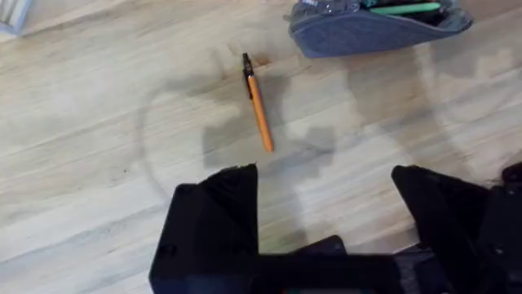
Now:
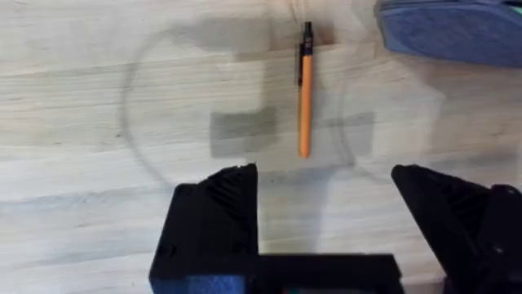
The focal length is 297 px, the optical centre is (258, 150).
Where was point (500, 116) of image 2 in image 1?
[408, 83]
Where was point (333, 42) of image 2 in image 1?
[267, 62]
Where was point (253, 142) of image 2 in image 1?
[228, 150]
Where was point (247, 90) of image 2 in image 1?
[214, 112]
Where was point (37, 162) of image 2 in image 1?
[67, 208]
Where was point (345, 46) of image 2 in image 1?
[276, 63]
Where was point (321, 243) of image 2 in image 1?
[302, 219]
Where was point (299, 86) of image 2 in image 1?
[251, 99]
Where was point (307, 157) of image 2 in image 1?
[273, 151]
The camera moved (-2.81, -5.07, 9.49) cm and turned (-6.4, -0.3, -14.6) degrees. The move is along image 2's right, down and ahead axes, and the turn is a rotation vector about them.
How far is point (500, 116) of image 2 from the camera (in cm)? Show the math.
Same point in image 1: (408, 83)
Lens distortion: small
Corrected for the turn = (408, 83) rotated by (6.4, 0.3, 14.6) degrees = (430, 89)
Parallax in x = 430 − 500 = -70 px
Pixels from centre = 430 − 258 = 172 px
Depth = (focal length × move right − pixels from centre × move ahead) ÷ parallax = (297 × (-2.81) − 172 × 9.49) ÷ (-70) = (-834.57 − 1632.28) ÷ (-70) = -2466.85 ÷ (-70) = 35.2 cm
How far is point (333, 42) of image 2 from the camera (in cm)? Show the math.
Same point in image 1: (267, 62)
Lens distortion: small
Corrected for the turn = (267, 62) rotated by (6.4, 0.3, 14.6) degrees = (296, 30)
Parallax in x = 296 − 333 = -37 px
Pixels from centre = 296 − 258 = 38 px
Depth = (focal length × move right − pixels from centre × move ahead) ÷ parallax = (297 × (-2.81) − 38 × 9.49) ÷ (-37) = (-834.57 − 360.62) ÷ (-37) = -1195.19 ÷ (-37) = 32.3 cm
